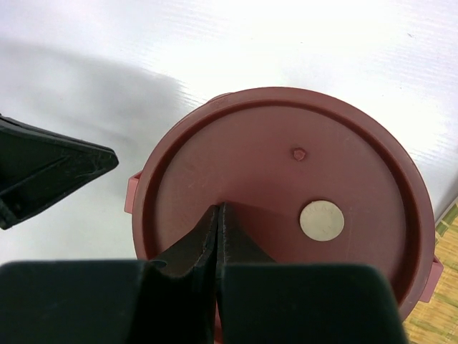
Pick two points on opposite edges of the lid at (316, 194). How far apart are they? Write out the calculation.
Physical size ≈ 13.4 cm
Endpoints: (149, 157), (433, 220)
Apparent size = √((433 - 149)² + (220 - 157)²) = 291 px
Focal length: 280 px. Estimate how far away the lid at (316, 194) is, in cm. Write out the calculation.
Depth = focal length × physical size / apparent size = 280 × 13.4 / 291 = 12.9 cm
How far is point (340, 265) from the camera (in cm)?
3.4
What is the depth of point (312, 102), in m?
0.123
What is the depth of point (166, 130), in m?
0.313
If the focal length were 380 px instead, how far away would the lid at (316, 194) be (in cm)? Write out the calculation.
Depth = focal length × physical size / apparent size = 380 × 13.4 / 291 = 17.5 cm
